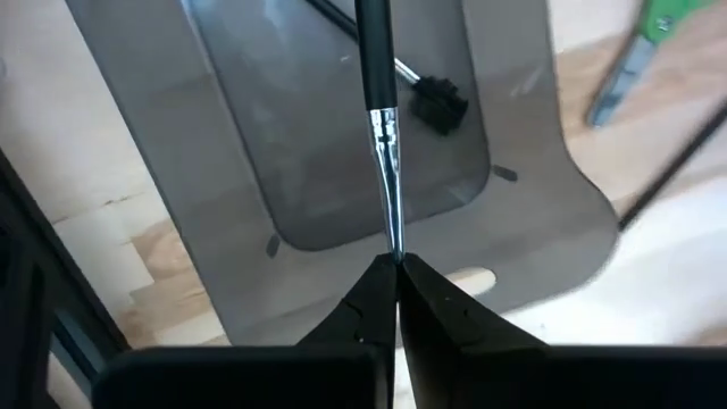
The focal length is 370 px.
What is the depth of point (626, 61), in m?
0.188
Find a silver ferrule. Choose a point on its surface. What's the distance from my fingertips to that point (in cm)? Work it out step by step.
Where the fingertips would meet: pixel (400, 273), depth ~ 11.0 cm
Silver ferrule: pixel (382, 117), depth ~ 9.0 cm
Ahead = object depth - fingertip depth = 9.0 - 11.0 = -2.0 cm
Right of the fingertips ~ -0.6 cm
Down from the fingertips ~ -4.1 cm
Total distance = sqrt(ahead**2 + right**2 + down**2) = sqrt((-2.0)**2 + (-0.6)**2 + (-4.1)**2) = 4.6 cm
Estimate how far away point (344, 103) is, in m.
0.181
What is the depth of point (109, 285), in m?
0.198
